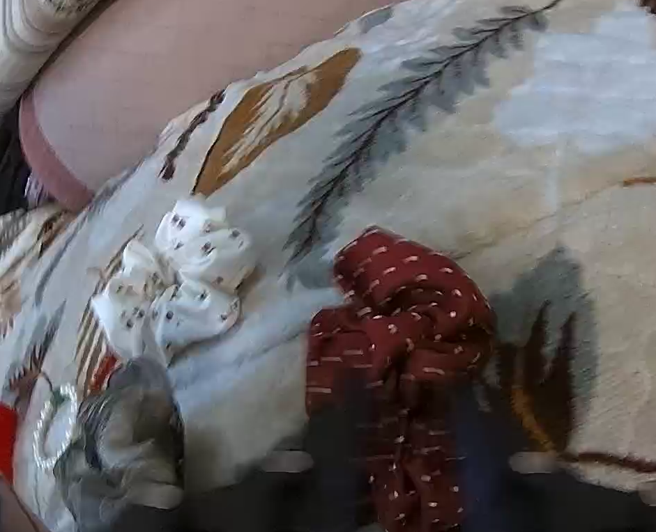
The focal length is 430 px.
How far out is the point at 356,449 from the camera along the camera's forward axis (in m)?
0.082

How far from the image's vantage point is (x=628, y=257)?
11.4cm

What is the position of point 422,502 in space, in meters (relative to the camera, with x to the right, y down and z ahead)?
(0.023, 0.064, 0.101)

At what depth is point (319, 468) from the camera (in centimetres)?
7.9

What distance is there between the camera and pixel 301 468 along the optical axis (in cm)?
7.9

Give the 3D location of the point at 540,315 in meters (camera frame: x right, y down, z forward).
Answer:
(0.067, 0.016, 0.124)

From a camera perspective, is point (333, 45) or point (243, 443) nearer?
point (243, 443)

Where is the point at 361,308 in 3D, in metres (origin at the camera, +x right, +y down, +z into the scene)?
(0.010, 0.013, 0.126)

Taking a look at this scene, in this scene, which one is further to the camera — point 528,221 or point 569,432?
point 528,221

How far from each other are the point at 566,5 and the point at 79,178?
56.7 centimetres

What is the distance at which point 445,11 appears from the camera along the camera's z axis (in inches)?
10.49

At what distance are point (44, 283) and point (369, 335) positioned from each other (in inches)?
17.79

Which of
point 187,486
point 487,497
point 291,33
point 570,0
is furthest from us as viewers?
point 291,33

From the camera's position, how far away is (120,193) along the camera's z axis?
0.408 metres

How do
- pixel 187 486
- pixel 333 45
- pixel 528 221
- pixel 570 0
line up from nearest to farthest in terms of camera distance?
pixel 528 221 < pixel 187 486 < pixel 570 0 < pixel 333 45

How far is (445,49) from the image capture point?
9.15 inches

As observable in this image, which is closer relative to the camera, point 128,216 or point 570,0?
point 570,0

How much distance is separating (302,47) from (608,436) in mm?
423

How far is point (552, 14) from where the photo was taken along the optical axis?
0.199m

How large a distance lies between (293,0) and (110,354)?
0.353 m

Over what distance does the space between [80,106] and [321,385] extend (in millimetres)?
500

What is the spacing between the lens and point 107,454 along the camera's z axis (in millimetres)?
108

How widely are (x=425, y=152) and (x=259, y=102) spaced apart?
18.3 centimetres
